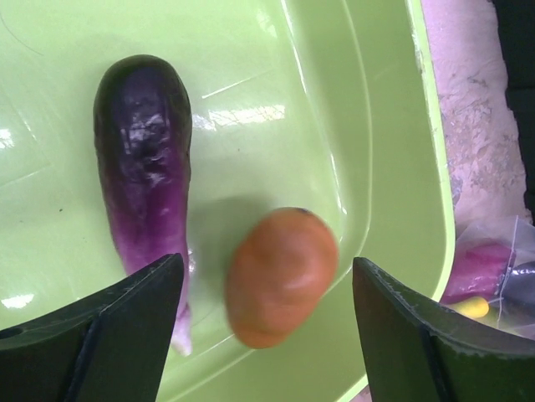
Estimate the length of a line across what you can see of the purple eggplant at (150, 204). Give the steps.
True size ≈ 3.7 cm
Opposite edges: (105, 204), (186, 204)
Size in pixels = 186 - 105 = 81 px
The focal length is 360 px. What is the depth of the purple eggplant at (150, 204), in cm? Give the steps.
Depth = focal length · true size / size in pixels = 360 · 3.7 / 81 = 16.4 cm
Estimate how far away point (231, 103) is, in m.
0.22
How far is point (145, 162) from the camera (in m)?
0.16
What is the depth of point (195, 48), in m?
0.20
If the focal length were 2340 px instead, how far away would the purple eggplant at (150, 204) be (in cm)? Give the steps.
Depth = focal length · true size / size in pixels = 2340 · 3.7 / 81 = 106.9 cm
